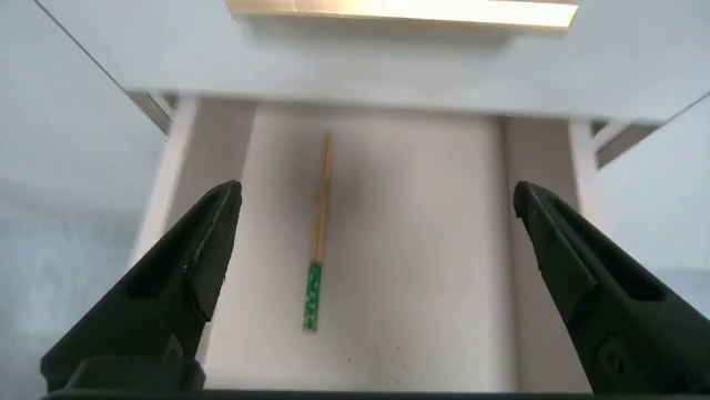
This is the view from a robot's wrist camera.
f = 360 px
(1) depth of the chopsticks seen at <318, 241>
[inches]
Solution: 15.4 in
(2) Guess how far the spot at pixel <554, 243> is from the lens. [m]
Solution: 0.101 m
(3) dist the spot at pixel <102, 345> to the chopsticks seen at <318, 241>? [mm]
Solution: 328 mm
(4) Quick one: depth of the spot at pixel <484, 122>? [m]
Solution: 0.423 m
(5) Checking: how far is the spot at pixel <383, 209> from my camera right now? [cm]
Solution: 39.9 cm
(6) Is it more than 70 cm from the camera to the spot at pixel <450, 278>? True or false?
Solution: false
